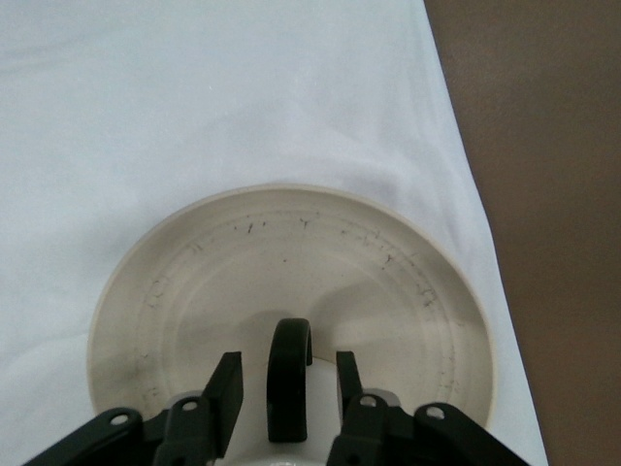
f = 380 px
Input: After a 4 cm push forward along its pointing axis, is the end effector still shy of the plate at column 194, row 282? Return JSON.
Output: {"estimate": true}
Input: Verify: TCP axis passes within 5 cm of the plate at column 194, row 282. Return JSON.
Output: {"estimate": false}
